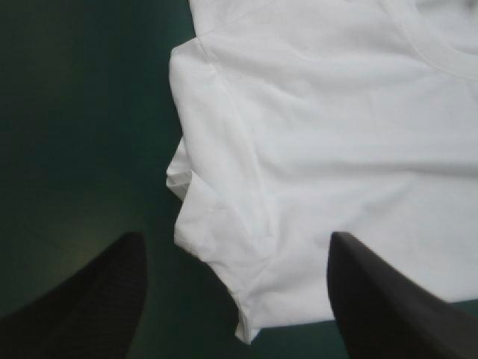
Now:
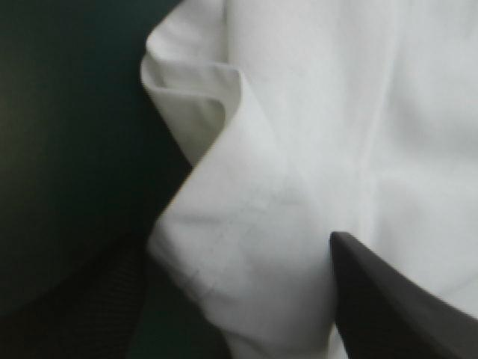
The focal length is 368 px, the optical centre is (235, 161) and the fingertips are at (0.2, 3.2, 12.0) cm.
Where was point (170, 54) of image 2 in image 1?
[173, 172]
